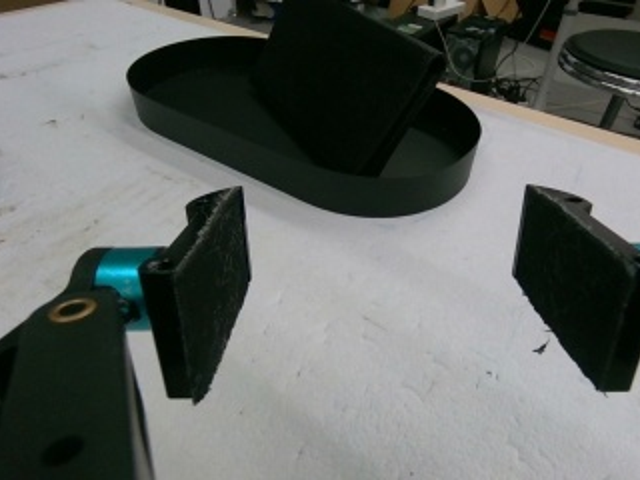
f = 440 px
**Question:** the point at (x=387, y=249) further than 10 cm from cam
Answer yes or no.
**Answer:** Yes.

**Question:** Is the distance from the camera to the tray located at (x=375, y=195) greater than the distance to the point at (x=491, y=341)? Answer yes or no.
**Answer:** Yes.

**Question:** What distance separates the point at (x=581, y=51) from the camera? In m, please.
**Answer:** I'd say 0.872 m.

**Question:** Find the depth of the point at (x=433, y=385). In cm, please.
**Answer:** Depth: 18.2 cm.

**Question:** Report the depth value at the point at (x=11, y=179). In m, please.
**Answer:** Estimated at 0.295 m.

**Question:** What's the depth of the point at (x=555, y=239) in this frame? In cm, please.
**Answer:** Close to 9.3 cm.

